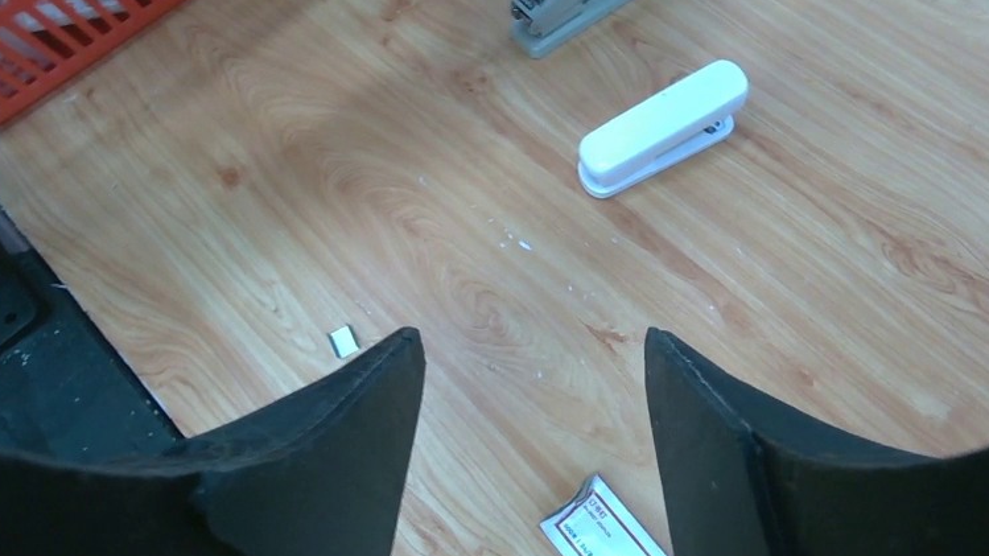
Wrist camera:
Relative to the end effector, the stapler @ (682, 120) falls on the right.
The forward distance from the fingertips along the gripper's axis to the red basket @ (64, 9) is 271 millimeters.
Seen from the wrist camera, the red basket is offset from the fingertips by 290 millimeters to the left.
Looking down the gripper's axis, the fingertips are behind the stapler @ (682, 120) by 189 millimeters.
